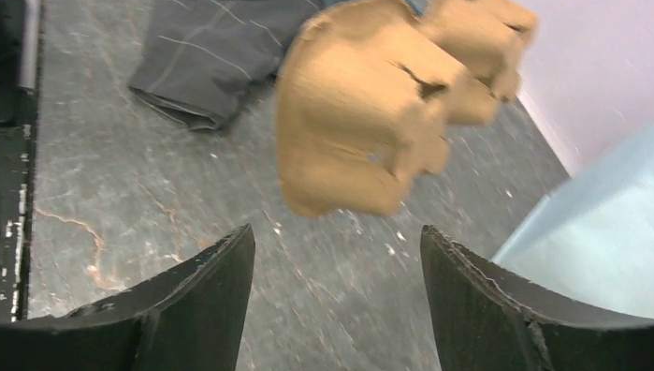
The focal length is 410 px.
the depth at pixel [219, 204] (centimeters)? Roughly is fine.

42 cm

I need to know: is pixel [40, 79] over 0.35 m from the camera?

yes

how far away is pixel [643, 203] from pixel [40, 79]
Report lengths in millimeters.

577 mm

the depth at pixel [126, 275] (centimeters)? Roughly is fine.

35 cm

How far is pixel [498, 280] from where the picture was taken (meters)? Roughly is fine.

0.09 m

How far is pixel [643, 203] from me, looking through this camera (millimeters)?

306 mm

